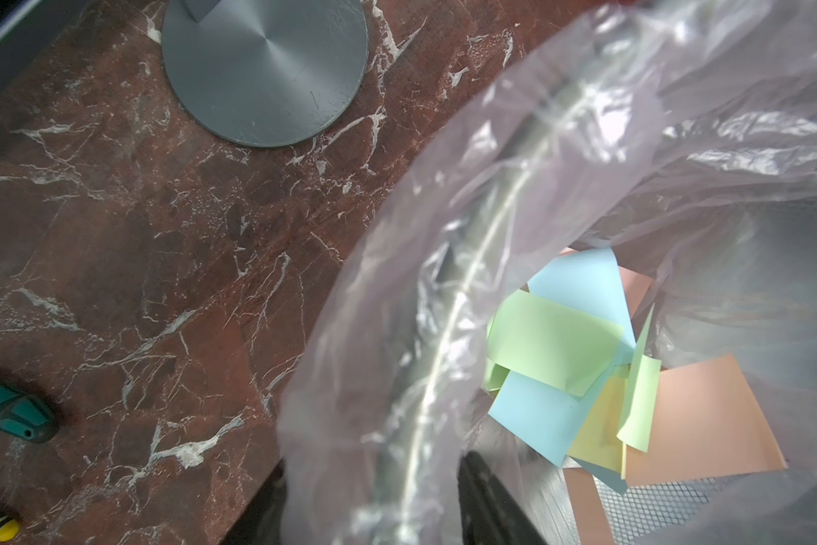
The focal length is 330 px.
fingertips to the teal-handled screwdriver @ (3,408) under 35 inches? Yes.
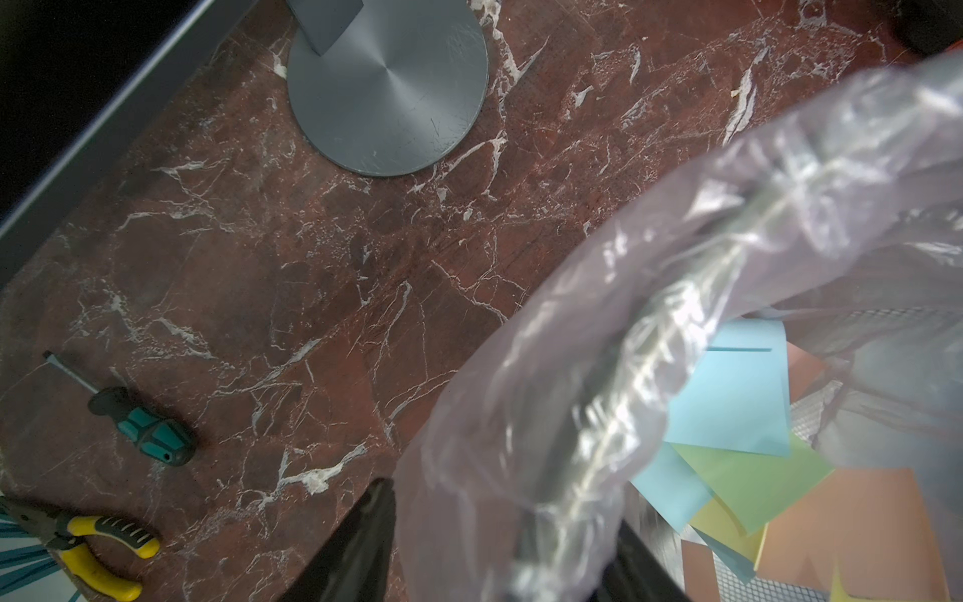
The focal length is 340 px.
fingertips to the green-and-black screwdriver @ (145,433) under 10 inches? No.
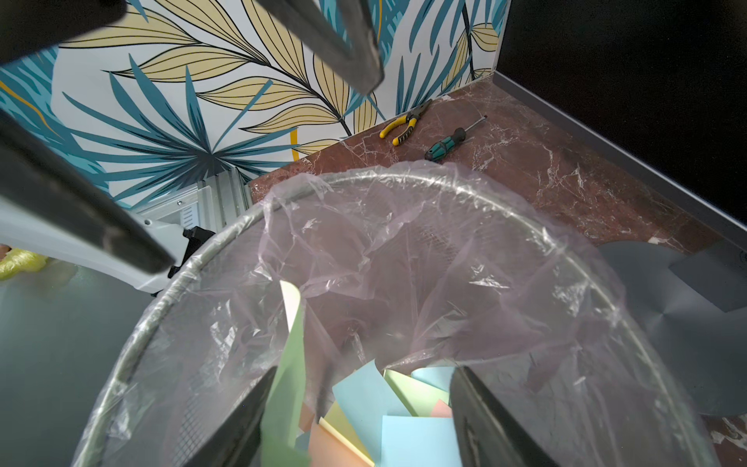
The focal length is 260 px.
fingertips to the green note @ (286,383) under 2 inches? Yes.
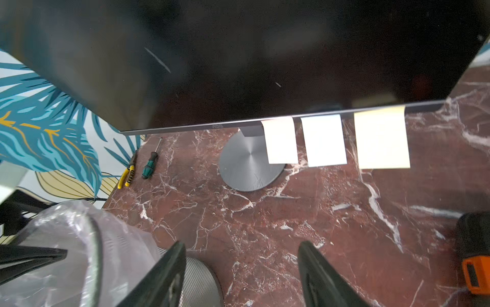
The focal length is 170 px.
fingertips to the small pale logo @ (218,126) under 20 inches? Yes.
